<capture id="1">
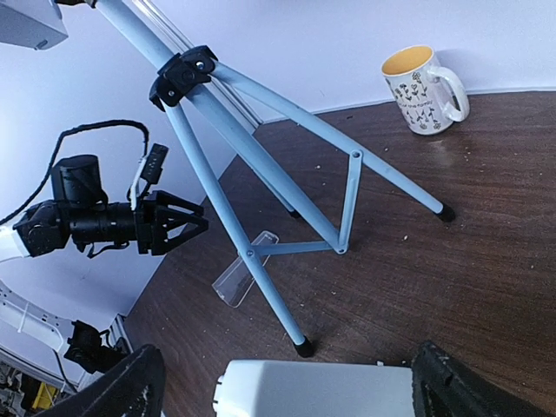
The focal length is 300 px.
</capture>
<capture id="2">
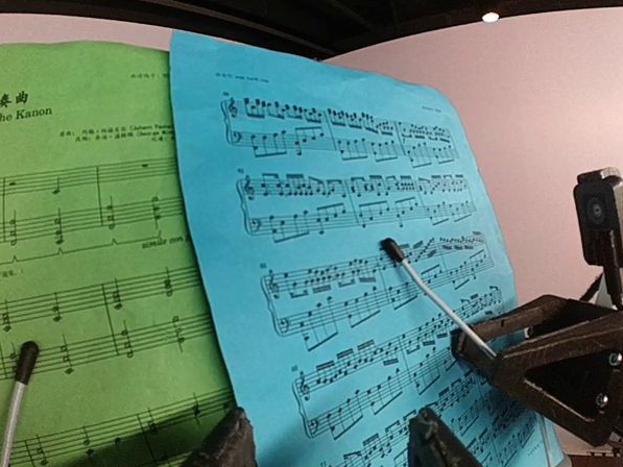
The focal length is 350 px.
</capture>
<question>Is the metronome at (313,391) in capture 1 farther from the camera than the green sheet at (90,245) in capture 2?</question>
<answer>Yes.</answer>
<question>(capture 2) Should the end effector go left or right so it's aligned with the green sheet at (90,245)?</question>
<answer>Left.</answer>
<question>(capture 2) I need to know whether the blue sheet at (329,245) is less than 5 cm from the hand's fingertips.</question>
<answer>No.</answer>
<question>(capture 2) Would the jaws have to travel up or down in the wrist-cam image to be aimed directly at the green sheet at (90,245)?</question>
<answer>Up.</answer>
